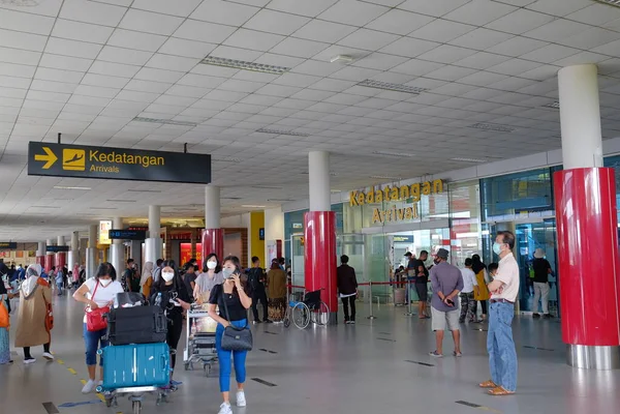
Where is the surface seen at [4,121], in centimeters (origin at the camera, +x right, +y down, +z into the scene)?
(-534, -149, 1109)

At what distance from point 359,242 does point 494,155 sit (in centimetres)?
486

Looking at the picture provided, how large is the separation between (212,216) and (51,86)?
37.7ft

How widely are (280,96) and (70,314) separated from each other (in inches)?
484

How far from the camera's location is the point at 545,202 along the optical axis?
15.8 metres

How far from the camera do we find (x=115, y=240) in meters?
32.6

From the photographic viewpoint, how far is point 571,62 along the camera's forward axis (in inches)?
339

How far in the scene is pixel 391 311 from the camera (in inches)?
706

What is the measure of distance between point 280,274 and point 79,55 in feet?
26.8

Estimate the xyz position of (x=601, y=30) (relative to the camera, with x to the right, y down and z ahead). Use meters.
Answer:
(3.41, -2.06, 7.39)

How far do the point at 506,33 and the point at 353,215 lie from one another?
16.1m

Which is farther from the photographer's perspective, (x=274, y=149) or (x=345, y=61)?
(x=274, y=149)

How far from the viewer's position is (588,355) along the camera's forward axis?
27.2ft

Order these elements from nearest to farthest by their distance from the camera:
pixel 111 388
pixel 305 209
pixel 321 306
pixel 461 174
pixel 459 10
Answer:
pixel 111 388 → pixel 459 10 → pixel 321 306 → pixel 461 174 → pixel 305 209

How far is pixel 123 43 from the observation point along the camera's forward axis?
24.3 feet

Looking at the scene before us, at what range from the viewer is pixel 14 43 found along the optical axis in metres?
7.28

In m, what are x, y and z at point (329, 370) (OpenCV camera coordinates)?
(0.25, 2.15, 8.35)

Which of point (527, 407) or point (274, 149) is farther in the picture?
point (274, 149)

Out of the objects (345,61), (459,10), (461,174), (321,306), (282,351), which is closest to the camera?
(459,10)

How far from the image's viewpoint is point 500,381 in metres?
6.84

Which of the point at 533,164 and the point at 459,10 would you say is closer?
the point at 459,10

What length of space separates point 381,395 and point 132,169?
6969 millimetres

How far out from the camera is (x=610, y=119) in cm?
1205
